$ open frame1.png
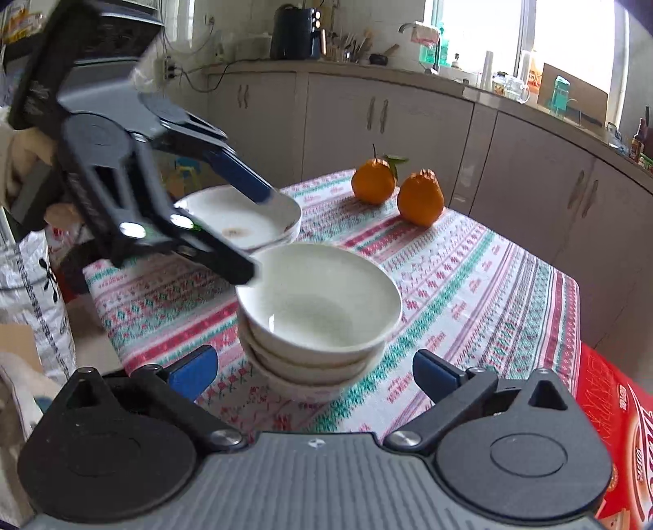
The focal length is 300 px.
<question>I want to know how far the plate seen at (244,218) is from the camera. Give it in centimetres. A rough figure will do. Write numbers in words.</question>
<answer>Forty-four centimetres</answer>
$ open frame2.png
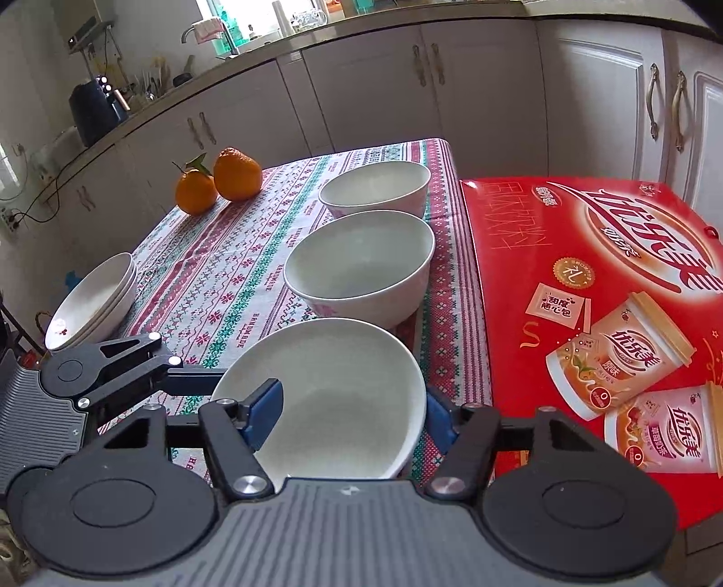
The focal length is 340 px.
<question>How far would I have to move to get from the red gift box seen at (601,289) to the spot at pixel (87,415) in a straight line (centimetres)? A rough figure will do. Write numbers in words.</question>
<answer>Thirty-seven centimetres</answer>
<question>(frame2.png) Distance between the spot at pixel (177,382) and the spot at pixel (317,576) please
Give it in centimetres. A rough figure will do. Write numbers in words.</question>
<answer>Seventeen centimetres</answer>
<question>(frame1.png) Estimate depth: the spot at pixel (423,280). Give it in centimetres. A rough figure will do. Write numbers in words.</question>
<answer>Thirty-eight centimetres</answer>
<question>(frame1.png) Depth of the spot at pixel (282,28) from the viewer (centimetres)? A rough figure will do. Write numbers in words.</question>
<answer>One hundred eleven centimetres</answer>
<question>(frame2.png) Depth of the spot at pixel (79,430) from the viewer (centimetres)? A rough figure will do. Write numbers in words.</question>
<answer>Twelve centimetres</answer>
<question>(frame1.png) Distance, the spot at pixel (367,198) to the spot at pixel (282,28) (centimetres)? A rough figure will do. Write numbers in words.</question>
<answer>One hundred twenty-six centimetres</answer>
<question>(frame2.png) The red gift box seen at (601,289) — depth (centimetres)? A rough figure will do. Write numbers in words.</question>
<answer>Twenty-three centimetres</answer>
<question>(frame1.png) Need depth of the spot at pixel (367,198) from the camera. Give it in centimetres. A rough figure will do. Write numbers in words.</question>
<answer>Fifty-three centimetres</answer>
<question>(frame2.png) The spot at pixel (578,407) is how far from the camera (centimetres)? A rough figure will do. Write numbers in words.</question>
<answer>Eighteen centimetres</answer>
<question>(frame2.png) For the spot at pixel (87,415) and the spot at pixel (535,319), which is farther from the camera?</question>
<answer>The spot at pixel (535,319)</answer>
